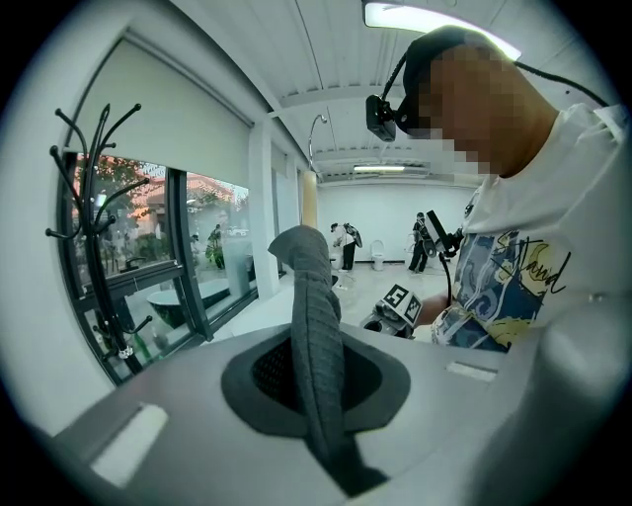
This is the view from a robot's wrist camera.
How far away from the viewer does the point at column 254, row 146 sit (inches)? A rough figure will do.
54

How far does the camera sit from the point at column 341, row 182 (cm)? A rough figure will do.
391

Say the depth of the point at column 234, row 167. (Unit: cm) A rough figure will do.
123

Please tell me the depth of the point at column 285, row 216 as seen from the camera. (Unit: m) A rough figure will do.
2.44

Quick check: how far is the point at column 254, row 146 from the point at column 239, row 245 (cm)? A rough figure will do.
113

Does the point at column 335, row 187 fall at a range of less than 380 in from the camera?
yes

